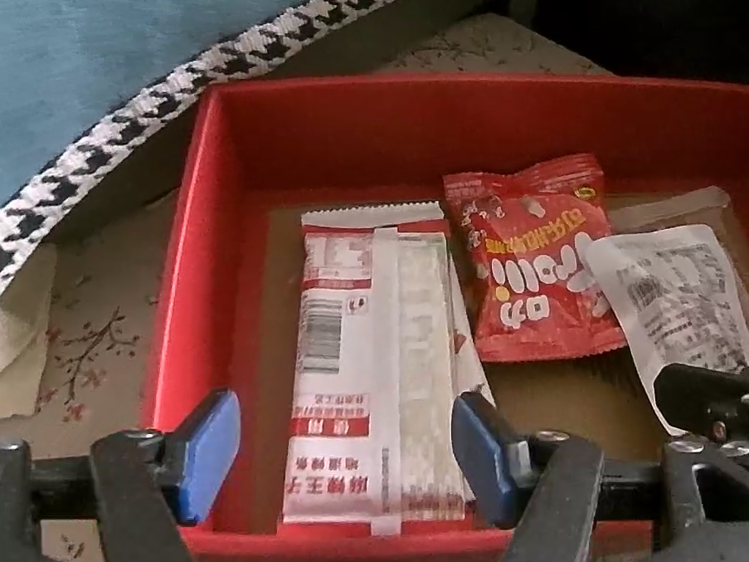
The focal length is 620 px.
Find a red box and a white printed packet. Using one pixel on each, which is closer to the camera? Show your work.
Red box: at (273, 146), depth: about 27.3 cm
White printed packet: at (383, 356), depth: about 21.6 cm
Depths: 21.6 < 27.3
Closer to the camera: white printed packet
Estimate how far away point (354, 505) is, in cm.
18.4
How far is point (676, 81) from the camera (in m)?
0.241
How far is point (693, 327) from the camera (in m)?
0.207
